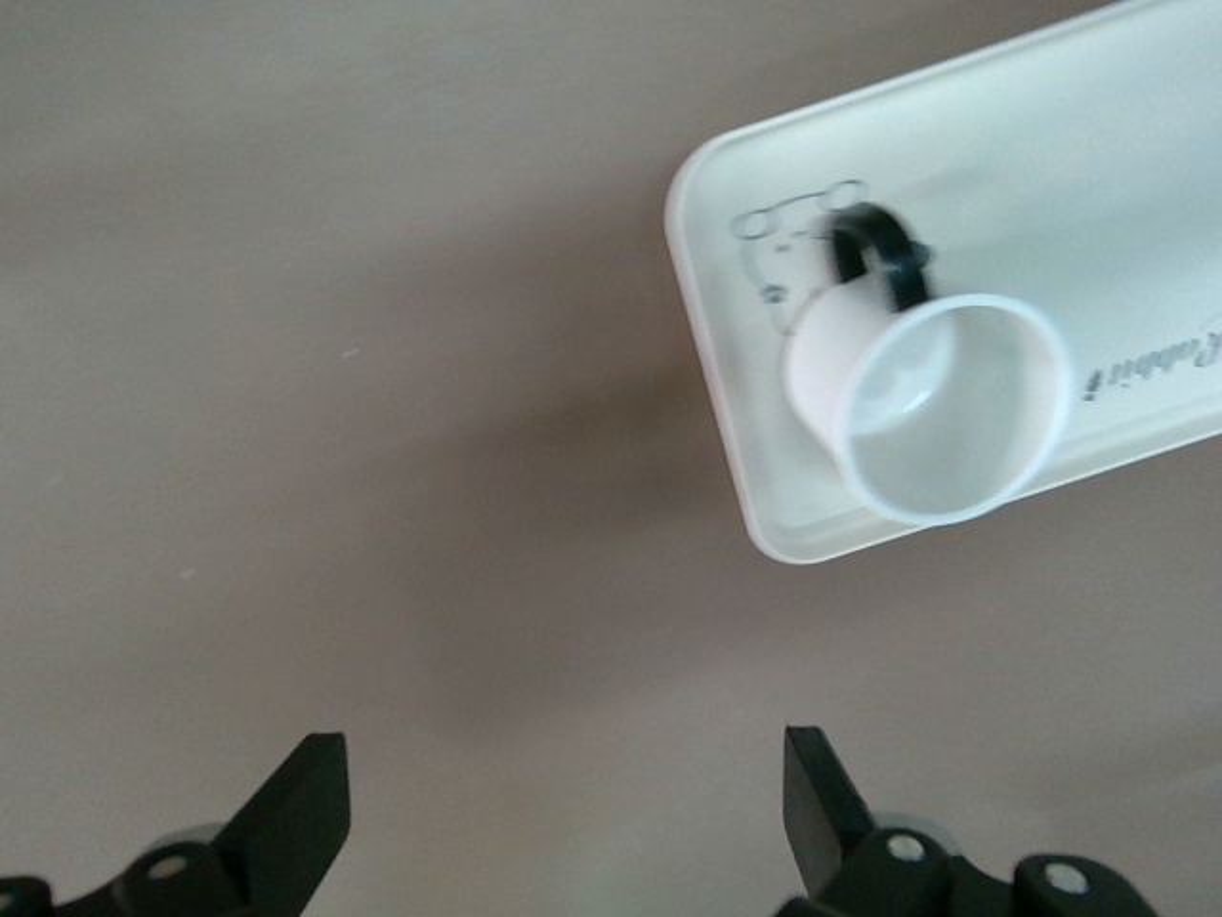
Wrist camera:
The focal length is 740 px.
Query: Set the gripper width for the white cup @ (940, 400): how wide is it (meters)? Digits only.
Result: 0.119
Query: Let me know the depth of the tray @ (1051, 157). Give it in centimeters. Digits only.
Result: 33.3
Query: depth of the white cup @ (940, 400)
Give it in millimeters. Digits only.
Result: 370
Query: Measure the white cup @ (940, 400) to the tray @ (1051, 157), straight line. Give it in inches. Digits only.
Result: 4.7
